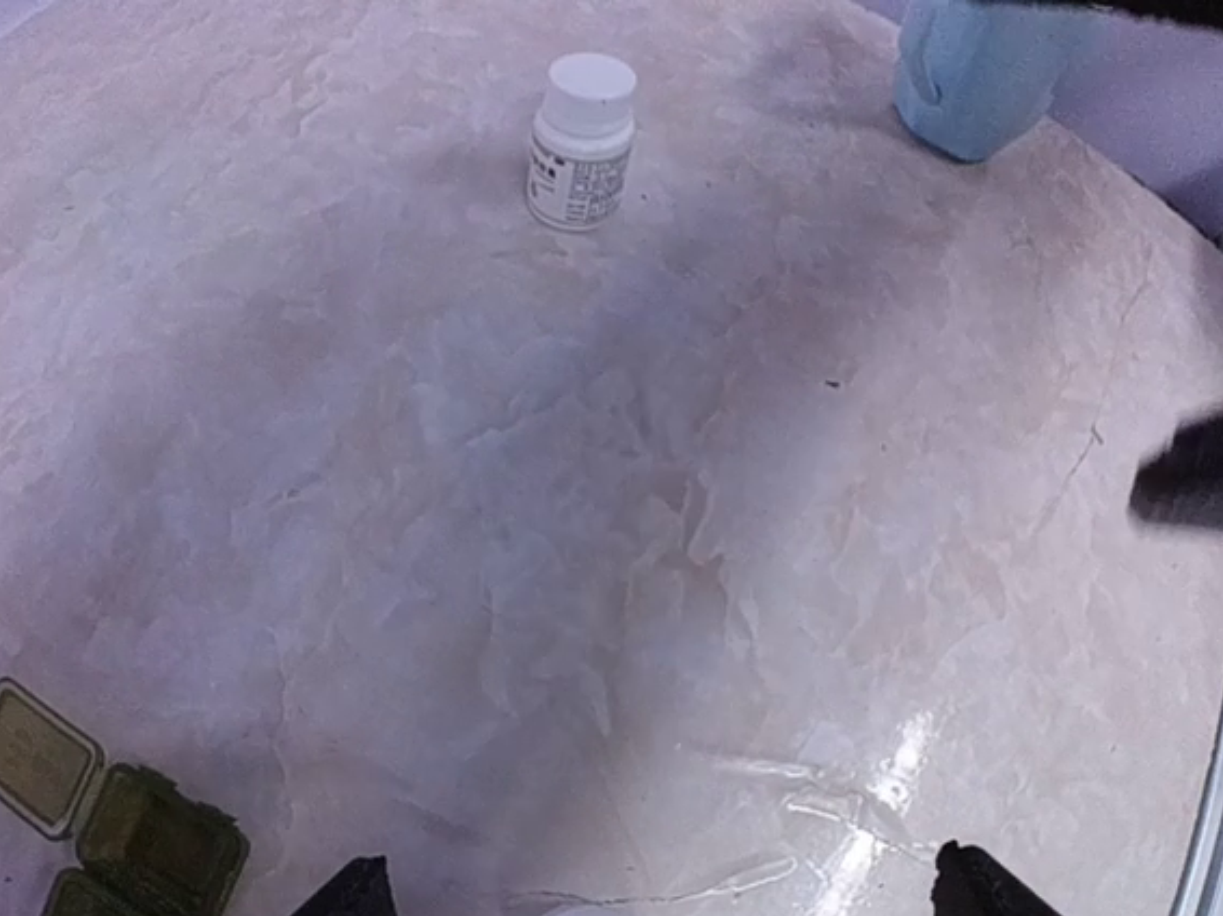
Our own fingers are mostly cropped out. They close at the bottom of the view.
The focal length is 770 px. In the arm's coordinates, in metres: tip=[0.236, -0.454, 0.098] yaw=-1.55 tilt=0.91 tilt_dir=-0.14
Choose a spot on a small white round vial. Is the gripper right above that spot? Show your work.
Small white round vial: pixel (584, 124)
Going straight down, the gripper lands at: (591, 879)
Gap right in the image ≈ -0.014 m
Gap up in the image ≈ 0.210 m
Image right, in the arm's axes = (cos(yaw), sin(yaw)) = (cos(-1.55), sin(-1.55)) = (0.021, -1.000)
Image up, in the arm's axes = (-sin(yaw), cos(yaw)) = (1.000, 0.021)
Move = gap right × image right + gap up × image up = -0.014 × (0.021, -1.000) + 0.210 × (1.000, 0.021) = (0.210, 0.018) m
Goal = tip + move = (0.236, -0.454) + (0.210, 0.018) = (0.446, -0.436) m
Length of the move = √(0.210² + 0.018²) = 0.211 m
Lined up (within 0.02 m)? 0.211 ≥ 0.02, so no
